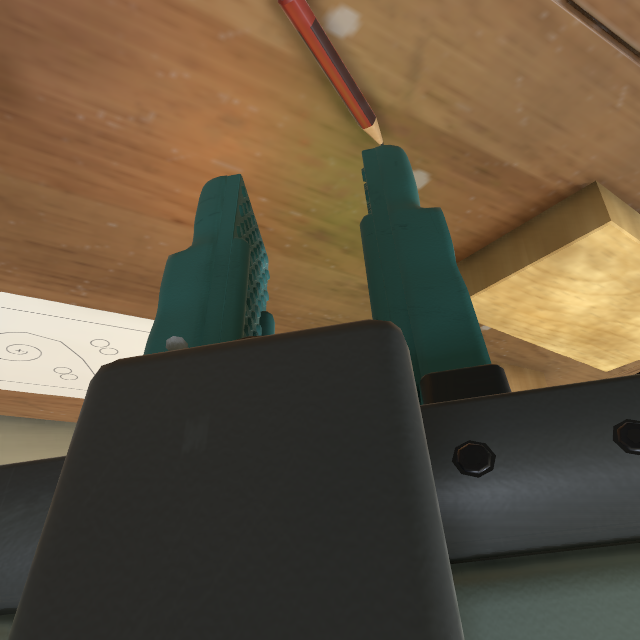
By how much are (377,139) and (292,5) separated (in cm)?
7.1

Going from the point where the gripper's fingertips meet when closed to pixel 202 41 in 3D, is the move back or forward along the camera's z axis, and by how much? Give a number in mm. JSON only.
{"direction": "forward", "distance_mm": 50}

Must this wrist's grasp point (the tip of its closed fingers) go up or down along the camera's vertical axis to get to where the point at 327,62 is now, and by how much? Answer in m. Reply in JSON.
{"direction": "up", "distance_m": 0.061}

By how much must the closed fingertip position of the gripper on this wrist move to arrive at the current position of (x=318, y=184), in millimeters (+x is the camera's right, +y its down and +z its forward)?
(1, -33, 121)

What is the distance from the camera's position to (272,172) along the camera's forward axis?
26.7 cm

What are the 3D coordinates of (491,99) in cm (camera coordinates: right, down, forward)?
(6.8, -8.8, 24.0)

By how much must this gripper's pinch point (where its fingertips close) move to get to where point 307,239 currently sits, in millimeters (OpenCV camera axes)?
(-4, -13, 159)

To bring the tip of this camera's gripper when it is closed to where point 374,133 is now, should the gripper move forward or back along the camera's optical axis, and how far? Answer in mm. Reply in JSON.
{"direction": "forward", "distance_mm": 87}

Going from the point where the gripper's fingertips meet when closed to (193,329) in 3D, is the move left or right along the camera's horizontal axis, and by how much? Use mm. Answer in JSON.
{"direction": "left", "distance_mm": 20}

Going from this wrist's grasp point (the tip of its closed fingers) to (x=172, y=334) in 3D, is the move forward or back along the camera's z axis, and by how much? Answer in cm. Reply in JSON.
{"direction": "back", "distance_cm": 4.8}

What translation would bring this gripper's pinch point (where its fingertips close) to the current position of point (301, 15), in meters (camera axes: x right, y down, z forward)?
(-0.004, -0.069, 0.037)

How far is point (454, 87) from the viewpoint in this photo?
0.233 metres

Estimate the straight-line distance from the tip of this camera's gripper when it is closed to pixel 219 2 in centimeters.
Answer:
8.8

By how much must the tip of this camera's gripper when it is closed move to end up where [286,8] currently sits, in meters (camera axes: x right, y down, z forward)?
(-0.008, -0.070, 0.035)

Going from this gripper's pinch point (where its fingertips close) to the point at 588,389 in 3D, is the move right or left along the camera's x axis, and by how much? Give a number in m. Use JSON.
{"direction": "right", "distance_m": 0.034}

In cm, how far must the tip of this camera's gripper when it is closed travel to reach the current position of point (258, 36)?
8.7

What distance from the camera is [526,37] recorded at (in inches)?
8.50

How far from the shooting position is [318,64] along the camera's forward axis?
0.214m
